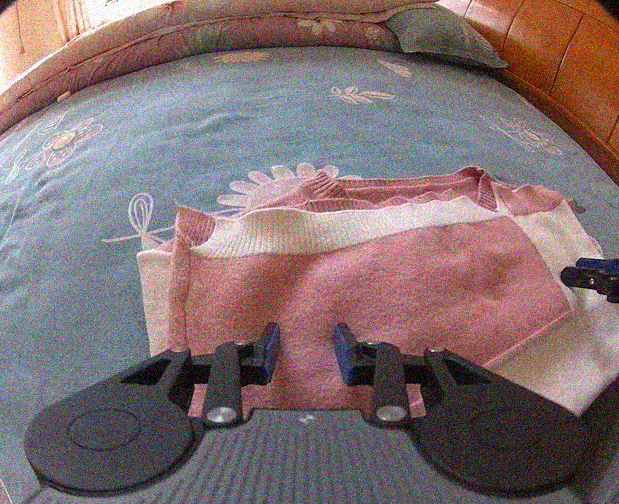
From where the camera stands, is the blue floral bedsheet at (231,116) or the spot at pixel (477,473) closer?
the spot at pixel (477,473)
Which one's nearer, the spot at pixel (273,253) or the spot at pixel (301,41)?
the spot at pixel (273,253)
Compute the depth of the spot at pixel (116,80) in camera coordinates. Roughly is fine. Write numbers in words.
twenty-three inches
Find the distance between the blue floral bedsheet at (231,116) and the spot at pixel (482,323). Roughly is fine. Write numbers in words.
sixteen inches
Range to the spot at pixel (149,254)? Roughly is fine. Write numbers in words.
seven inches
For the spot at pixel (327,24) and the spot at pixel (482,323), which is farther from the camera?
the spot at pixel (327,24)
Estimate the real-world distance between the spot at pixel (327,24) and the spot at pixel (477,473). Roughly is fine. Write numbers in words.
forty inches
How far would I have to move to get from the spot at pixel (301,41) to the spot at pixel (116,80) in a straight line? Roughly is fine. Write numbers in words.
twenty-two inches
